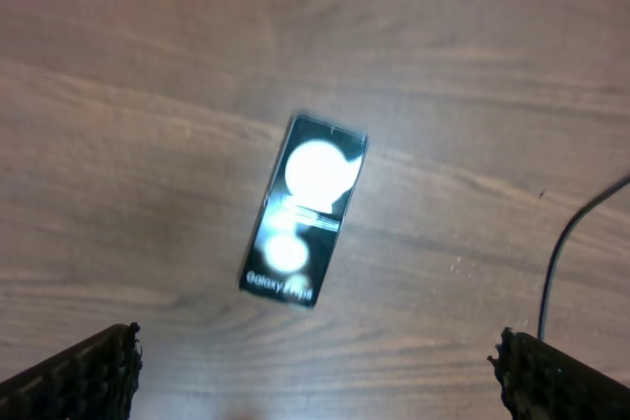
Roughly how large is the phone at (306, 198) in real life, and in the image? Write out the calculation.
Physical size ≈ 16.1 cm
Edges: (274, 298), (332, 123)
Size in the image = √((332 - 274)² + (298 - 123)²) = 184 px
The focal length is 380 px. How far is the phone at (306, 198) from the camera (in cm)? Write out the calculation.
Distance from the camera = focal length × physical size / size in the image = 380 × 16.1 / 184 = 33.3 cm
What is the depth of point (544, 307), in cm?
38.2
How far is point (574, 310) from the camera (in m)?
0.388
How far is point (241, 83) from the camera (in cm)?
32.9
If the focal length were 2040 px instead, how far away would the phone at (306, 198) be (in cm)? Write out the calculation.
Distance from the camera = focal length × physical size / size in the image = 2040 × 16.1 / 184 = 178.5 cm
